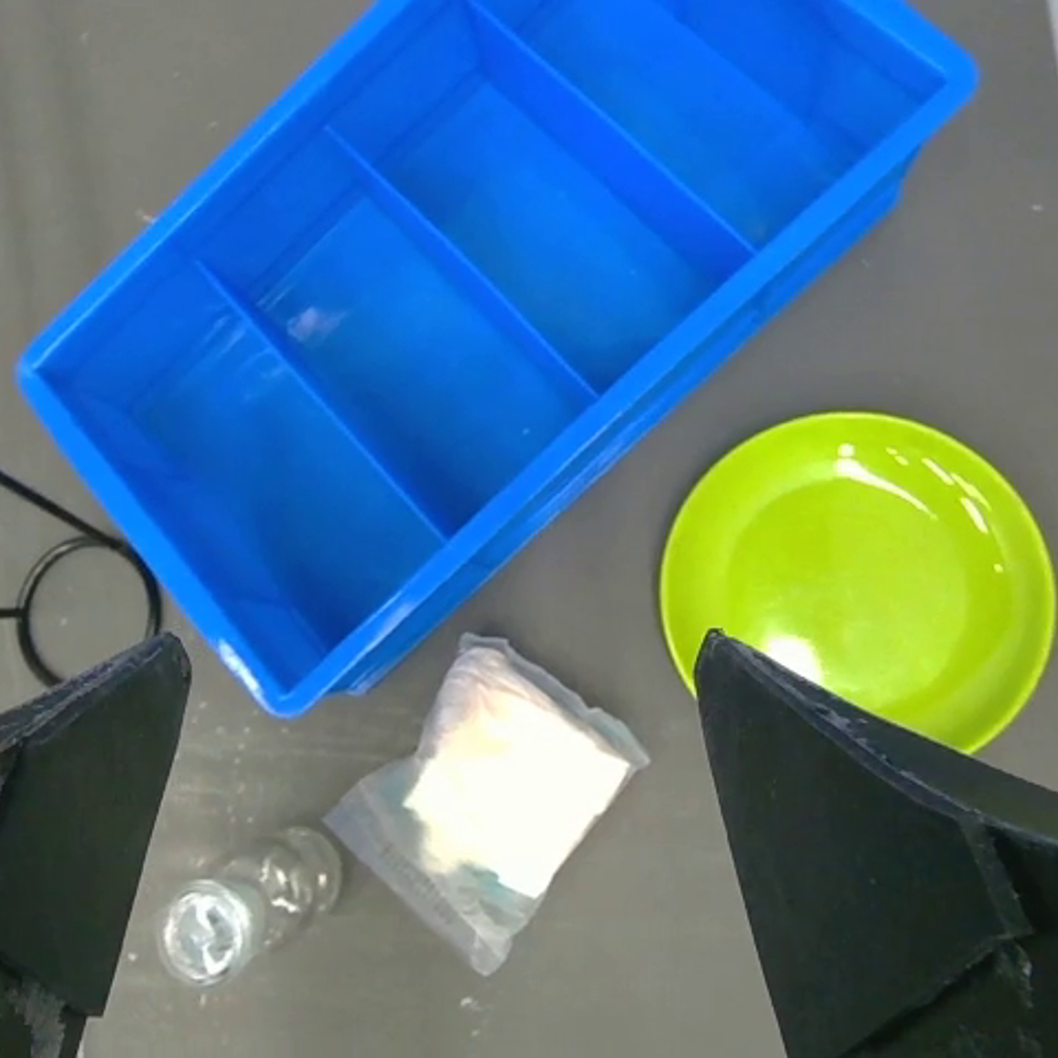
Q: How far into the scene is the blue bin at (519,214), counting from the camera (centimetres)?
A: 41.3 centimetres
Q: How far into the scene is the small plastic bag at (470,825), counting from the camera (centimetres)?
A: 36.5 centimetres
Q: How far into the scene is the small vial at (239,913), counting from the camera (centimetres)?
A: 31.2 centimetres
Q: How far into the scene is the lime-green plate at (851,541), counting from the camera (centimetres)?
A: 36.3 centimetres
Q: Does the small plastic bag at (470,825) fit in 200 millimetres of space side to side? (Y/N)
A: Y
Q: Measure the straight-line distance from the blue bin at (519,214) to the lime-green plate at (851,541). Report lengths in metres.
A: 0.214 metres
